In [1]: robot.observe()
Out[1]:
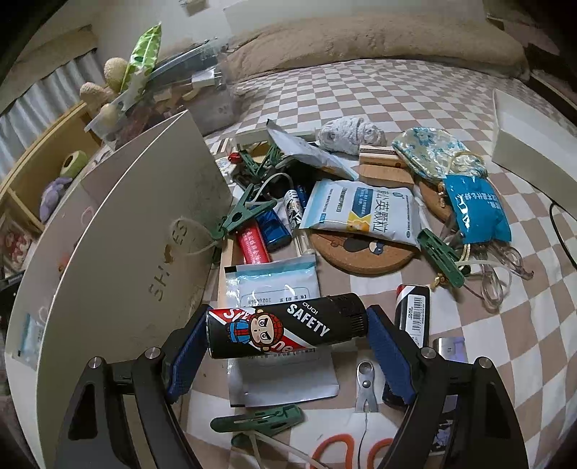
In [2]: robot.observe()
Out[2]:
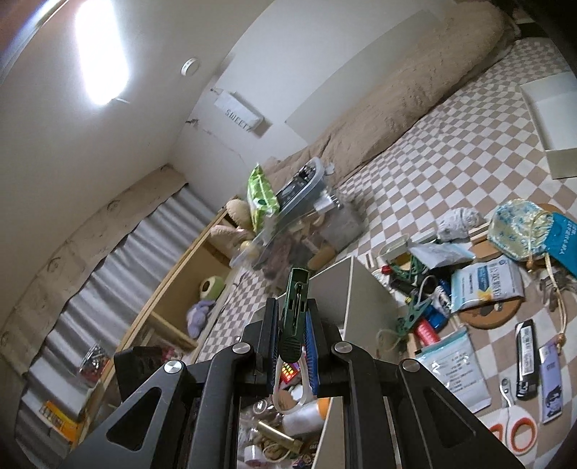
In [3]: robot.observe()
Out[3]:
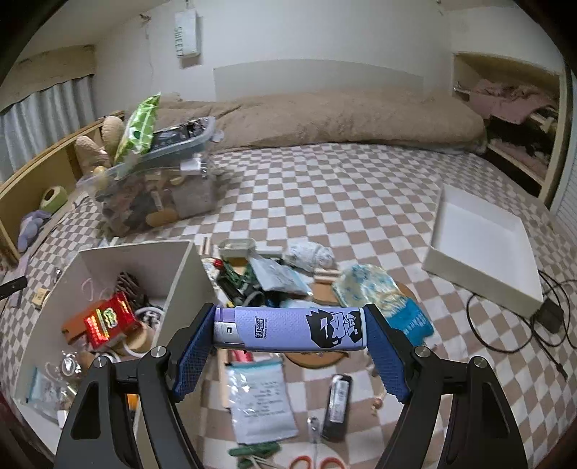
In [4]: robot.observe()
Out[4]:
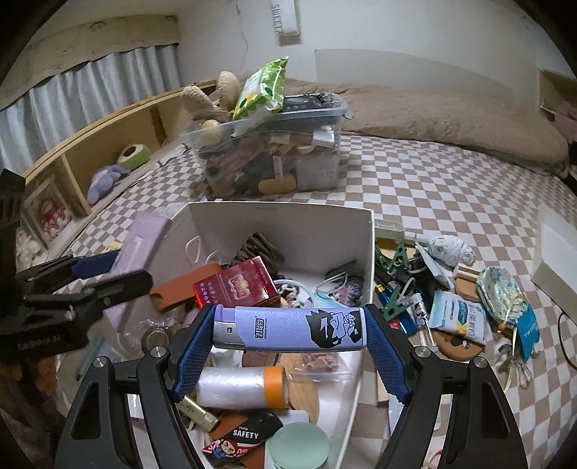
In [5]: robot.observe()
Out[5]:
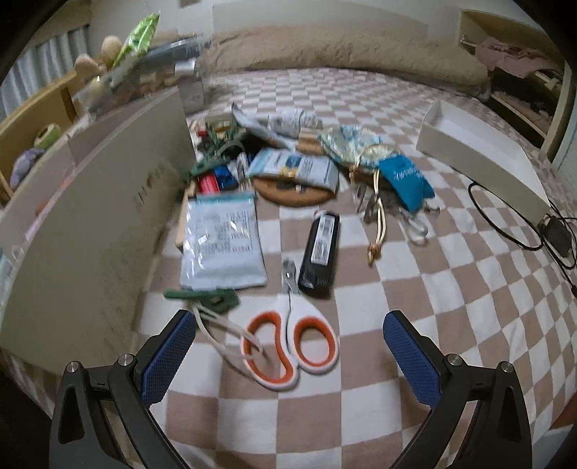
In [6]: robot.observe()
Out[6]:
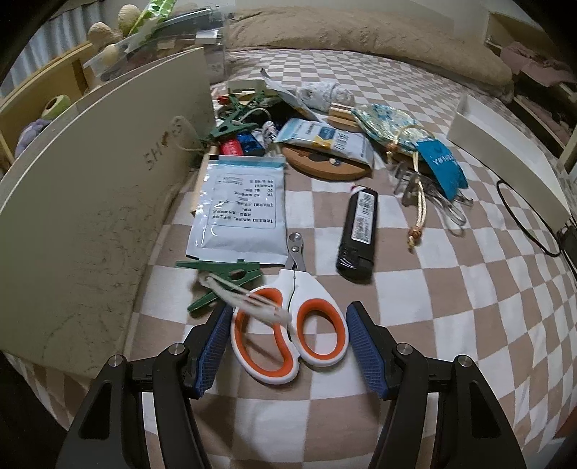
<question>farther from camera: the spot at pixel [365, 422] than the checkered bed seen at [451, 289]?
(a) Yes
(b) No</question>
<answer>(b) No</answer>
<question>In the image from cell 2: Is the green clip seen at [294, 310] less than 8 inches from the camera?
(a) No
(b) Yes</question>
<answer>(b) Yes</answer>
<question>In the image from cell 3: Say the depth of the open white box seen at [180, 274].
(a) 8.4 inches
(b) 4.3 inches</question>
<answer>(a) 8.4 inches</answer>
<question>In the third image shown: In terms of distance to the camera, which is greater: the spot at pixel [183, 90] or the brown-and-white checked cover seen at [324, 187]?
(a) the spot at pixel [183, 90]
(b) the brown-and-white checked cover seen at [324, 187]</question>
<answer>(a) the spot at pixel [183, 90]</answer>
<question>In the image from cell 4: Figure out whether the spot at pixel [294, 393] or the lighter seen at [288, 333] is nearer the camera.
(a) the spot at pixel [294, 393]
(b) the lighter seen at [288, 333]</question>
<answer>(b) the lighter seen at [288, 333]</answer>
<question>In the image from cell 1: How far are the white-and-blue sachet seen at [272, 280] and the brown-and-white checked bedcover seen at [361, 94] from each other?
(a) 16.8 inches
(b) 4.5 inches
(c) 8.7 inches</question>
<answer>(a) 16.8 inches</answer>
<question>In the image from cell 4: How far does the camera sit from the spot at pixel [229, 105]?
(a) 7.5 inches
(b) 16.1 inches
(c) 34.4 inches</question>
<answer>(b) 16.1 inches</answer>
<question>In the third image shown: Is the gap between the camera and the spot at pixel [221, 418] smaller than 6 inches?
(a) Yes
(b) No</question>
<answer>(b) No</answer>
